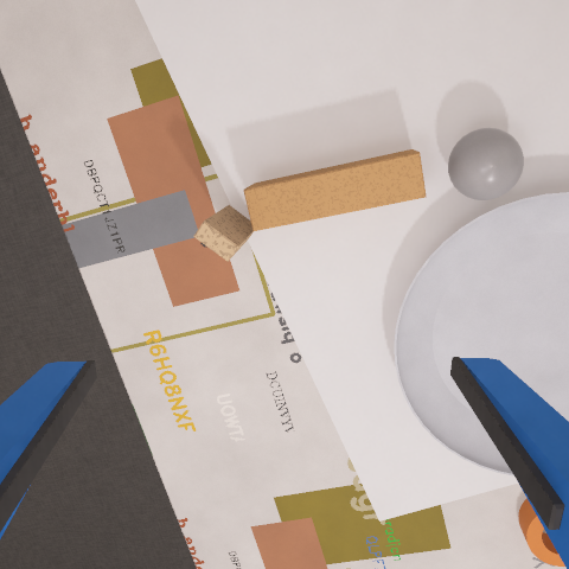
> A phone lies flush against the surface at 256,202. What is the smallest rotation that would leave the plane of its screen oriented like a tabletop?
0 deg.
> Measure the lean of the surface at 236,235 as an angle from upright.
0 deg.
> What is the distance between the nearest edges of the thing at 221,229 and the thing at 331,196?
0.5 centimetres.
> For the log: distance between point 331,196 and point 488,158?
8.5 centimetres.
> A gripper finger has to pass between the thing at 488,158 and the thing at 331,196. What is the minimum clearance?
1.6 centimetres.
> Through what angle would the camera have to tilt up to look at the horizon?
72 deg.
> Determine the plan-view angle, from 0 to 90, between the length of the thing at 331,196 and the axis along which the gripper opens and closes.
12 deg.
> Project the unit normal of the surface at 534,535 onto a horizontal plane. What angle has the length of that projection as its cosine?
89 deg.
